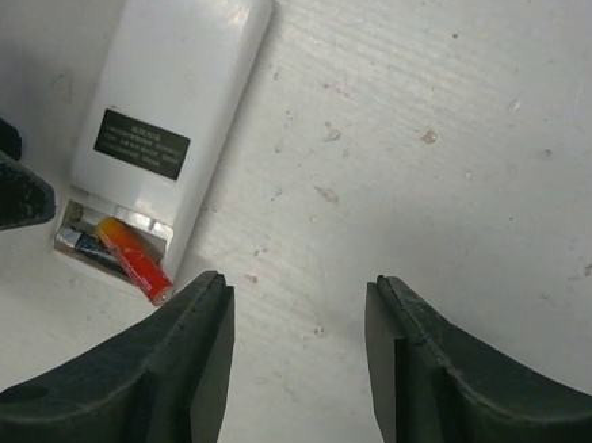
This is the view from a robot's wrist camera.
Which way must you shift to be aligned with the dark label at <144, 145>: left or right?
left
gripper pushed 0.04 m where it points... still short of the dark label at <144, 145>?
yes
